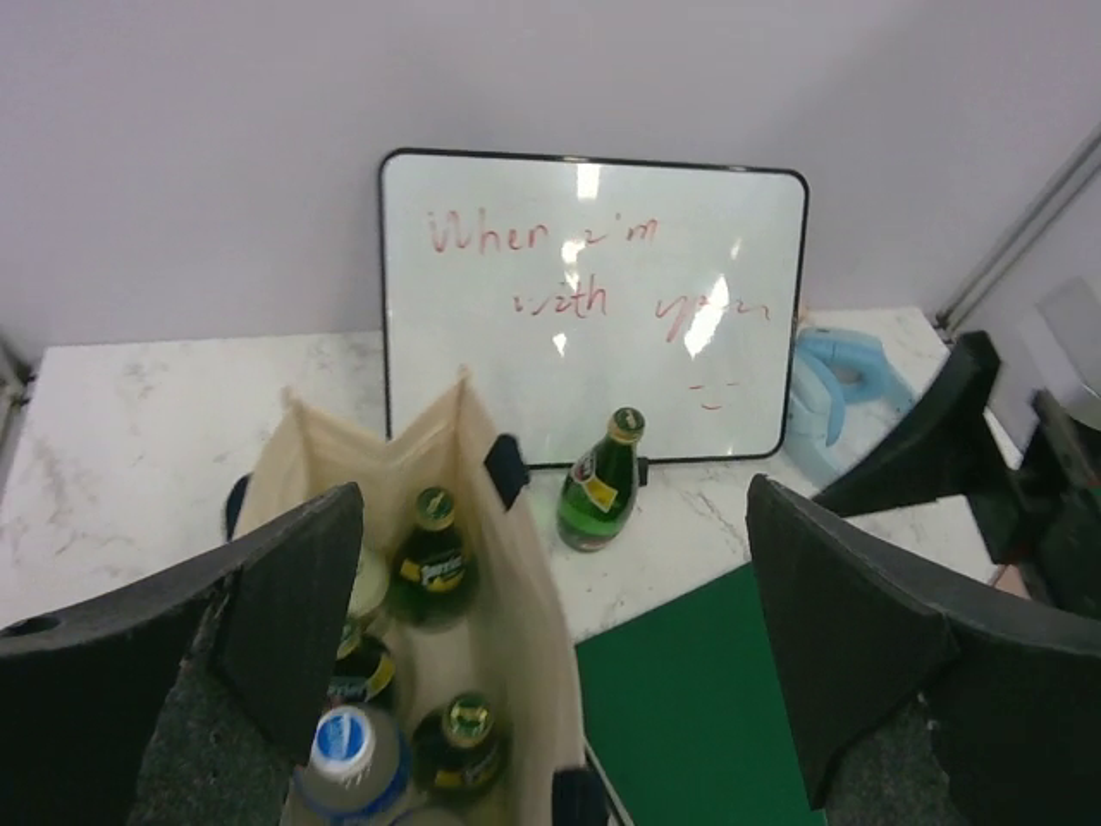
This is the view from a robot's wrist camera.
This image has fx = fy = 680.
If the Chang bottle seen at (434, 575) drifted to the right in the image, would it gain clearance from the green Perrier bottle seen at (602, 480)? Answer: No.
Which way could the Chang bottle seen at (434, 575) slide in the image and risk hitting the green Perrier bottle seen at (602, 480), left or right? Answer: Right.
